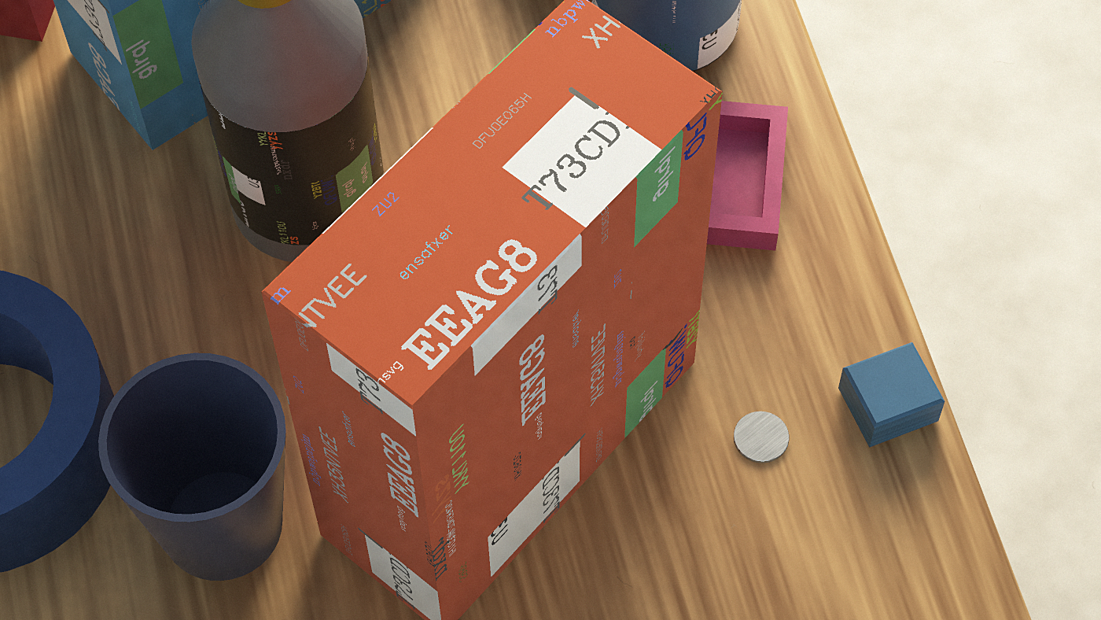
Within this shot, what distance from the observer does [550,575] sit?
88.7 centimetres

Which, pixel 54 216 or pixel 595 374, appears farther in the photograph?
pixel 54 216

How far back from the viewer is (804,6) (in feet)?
6.17

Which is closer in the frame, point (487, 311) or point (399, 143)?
point (487, 311)

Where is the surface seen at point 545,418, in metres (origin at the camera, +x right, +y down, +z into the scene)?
(-0.002, 0.039, 0.815)

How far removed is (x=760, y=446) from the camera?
911mm

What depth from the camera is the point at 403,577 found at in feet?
2.80

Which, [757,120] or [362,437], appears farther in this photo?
[757,120]

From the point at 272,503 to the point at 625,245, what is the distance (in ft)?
0.58

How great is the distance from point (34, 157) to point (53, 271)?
5.8cm

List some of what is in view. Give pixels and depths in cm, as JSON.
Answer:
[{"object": "coin", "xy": [761, 437], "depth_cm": 91.3}, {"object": "cup", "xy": [200, 461], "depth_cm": 89.6}]

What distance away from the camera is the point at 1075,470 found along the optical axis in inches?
65.98

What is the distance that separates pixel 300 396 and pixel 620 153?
13.9cm

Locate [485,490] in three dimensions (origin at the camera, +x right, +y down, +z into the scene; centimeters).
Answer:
(-2.3, 6.4, 80.9)

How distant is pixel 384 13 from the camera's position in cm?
101.8

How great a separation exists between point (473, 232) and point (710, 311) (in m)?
0.23

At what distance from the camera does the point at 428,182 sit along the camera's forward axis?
741mm

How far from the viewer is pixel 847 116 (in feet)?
6.00
